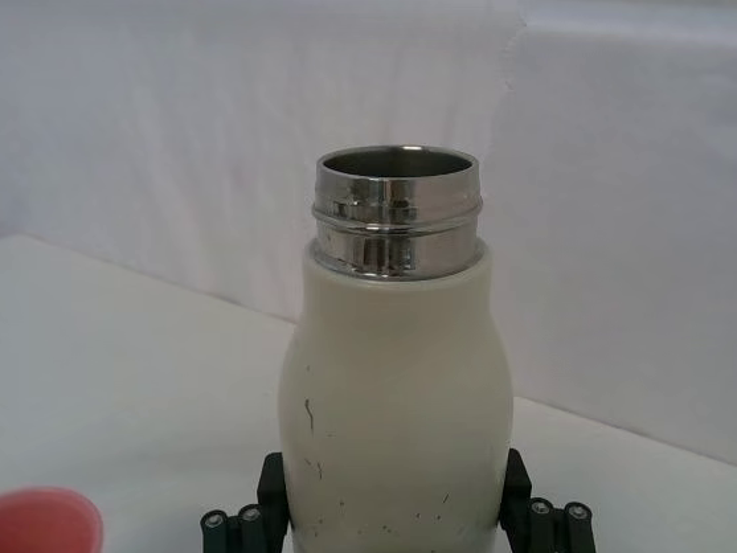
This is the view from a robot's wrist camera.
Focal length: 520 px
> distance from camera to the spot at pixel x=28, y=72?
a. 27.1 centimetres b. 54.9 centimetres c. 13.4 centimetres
b
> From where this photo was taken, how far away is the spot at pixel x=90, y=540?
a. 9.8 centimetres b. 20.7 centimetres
b
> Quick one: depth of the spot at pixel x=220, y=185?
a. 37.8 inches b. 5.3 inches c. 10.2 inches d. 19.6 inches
d
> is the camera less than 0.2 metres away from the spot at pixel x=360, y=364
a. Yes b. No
a
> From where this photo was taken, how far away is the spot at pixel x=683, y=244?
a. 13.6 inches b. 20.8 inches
a
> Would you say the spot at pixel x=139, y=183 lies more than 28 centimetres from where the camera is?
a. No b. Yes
b
